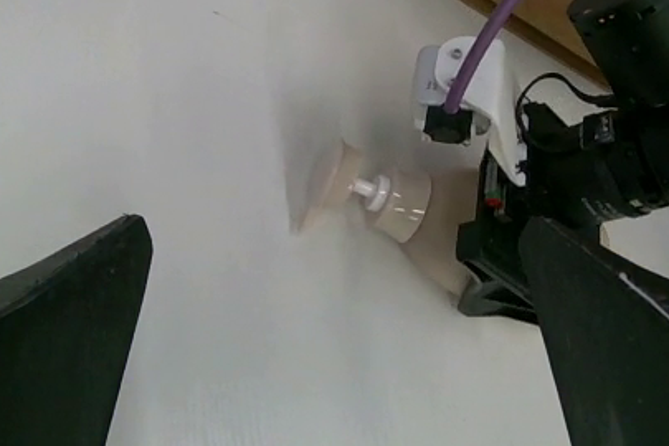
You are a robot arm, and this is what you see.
Give the straight-line distance between the bottle at [420, 210] and the tool tip. Measure in cm. Tell me briefly.
Answer: Distance from the claw tips to the bottle at [420, 210] is estimated at 27.5 cm.
